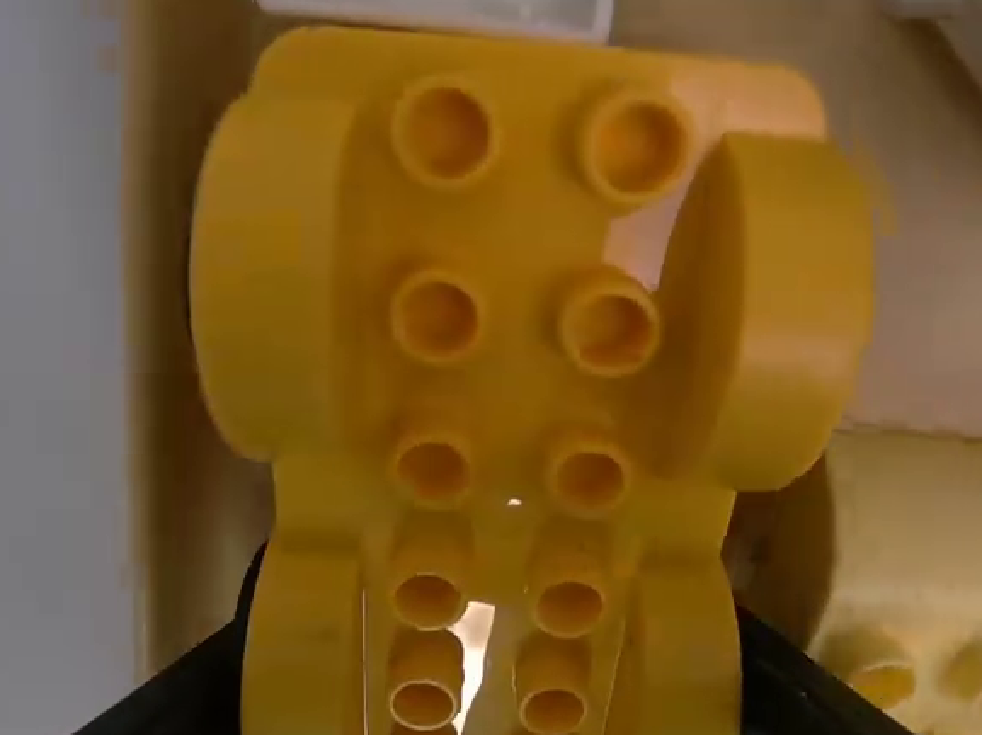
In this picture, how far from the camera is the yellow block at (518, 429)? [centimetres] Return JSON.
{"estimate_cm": 6.9}

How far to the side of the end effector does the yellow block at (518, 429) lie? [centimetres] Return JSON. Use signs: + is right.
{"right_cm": 0.3}

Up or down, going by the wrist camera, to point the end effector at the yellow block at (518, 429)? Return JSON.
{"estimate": "up"}

